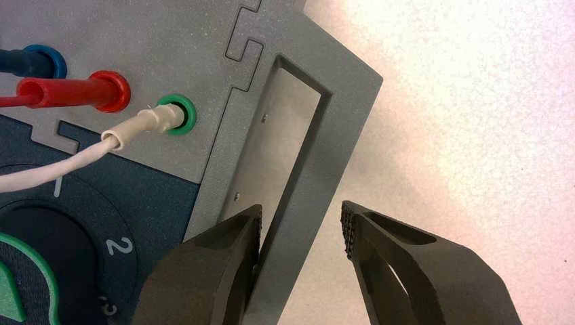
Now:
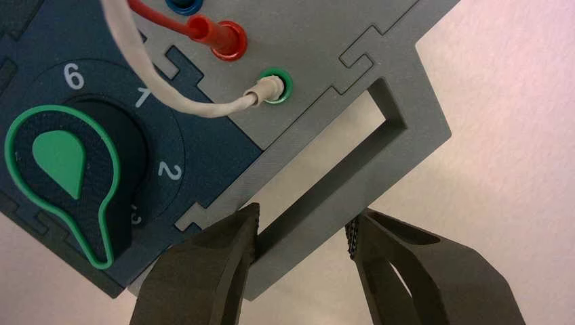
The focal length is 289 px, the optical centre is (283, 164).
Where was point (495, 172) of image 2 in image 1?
out of view
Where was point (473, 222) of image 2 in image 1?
out of view
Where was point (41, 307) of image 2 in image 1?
out of view
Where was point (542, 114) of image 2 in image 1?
out of view
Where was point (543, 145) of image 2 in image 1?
out of view
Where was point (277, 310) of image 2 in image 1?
out of view
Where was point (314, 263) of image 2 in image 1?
out of view
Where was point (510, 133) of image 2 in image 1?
out of view
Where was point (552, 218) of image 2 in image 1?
out of view
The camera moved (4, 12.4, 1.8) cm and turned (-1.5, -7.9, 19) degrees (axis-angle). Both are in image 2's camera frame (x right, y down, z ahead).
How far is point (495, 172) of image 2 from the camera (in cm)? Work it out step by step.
In image 1: out of view, so can't triangulate
Depth by eye ~ 20.2 cm
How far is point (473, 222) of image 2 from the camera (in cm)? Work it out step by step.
In image 1: out of view, so can't triangulate
Depth by eye ~ 21.3 cm
